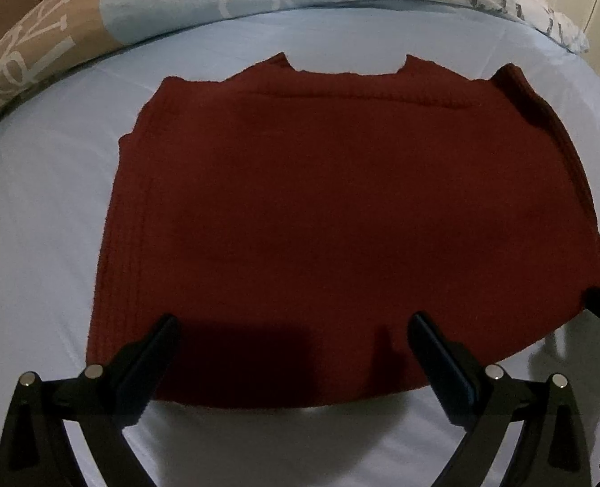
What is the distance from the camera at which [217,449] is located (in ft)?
0.432

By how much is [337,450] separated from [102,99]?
450 millimetres

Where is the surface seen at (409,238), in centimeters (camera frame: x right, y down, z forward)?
(6.3, -0.3, 15.1)

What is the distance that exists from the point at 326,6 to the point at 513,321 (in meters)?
0.474

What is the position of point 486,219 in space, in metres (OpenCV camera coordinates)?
(0.125, -0.015, 0.154)

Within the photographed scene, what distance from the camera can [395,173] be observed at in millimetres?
167

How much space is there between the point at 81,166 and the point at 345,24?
0.382 meters

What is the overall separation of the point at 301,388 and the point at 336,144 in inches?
5.88

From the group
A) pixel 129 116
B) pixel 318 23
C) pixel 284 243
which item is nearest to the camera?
pixel 284 243

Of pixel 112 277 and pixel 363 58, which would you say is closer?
pixel 112 277

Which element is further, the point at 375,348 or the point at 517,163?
the point at 517,163

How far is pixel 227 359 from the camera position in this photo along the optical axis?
0.420ft

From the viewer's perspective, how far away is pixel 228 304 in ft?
0.450

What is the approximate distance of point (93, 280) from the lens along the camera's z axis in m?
0.174

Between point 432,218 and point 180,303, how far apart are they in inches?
6.03

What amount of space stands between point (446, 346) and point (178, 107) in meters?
0.238

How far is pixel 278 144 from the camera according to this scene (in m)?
0.174

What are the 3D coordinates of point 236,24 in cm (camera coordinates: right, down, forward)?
(-9.1, -32.2, 30.5)

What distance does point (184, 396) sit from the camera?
12.4 cm

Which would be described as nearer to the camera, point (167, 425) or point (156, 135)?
point (167, 425)

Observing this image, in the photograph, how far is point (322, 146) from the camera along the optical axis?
0.571 ft

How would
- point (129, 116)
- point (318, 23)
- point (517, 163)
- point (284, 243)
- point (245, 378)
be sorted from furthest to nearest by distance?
point (318, 23), point (129, 116), point (517, 163), point (284, 243), point (245, 378)

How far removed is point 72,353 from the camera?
15.2 centimetres
